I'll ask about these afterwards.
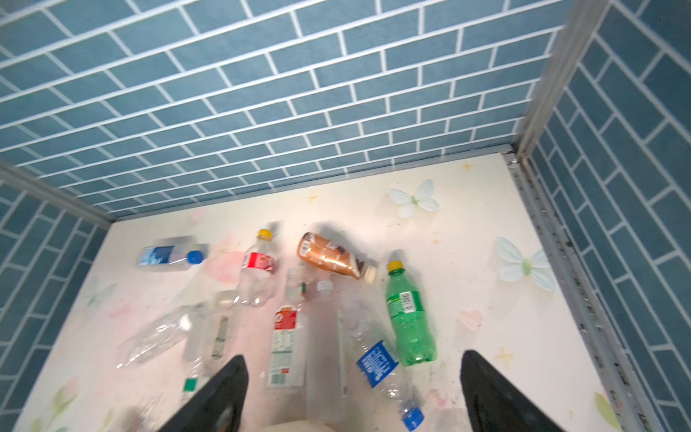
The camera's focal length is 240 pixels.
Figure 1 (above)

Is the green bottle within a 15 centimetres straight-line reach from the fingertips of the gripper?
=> No
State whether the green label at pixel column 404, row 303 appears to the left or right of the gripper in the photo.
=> right
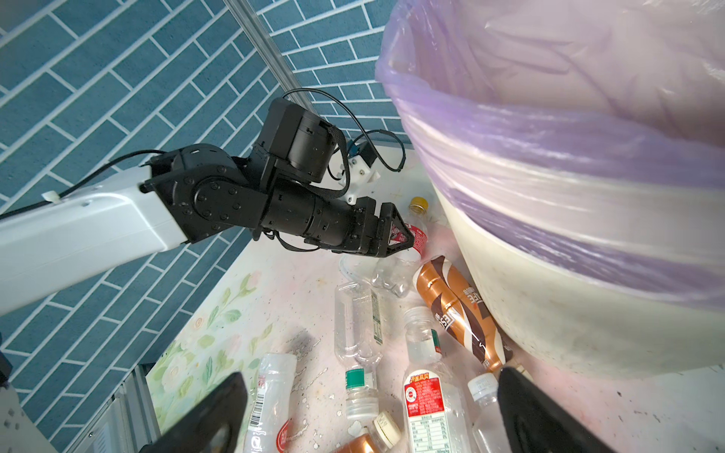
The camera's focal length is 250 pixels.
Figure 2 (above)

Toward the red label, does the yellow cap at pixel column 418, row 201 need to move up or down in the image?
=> down
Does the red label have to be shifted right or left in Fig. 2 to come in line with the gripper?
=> left
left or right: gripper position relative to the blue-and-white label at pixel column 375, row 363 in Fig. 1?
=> left
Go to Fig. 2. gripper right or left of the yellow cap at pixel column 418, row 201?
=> left
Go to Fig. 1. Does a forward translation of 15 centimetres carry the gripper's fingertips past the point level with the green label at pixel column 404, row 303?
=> No
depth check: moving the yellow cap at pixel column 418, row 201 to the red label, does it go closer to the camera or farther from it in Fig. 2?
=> closer
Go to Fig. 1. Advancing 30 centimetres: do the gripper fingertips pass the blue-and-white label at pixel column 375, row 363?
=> Yes
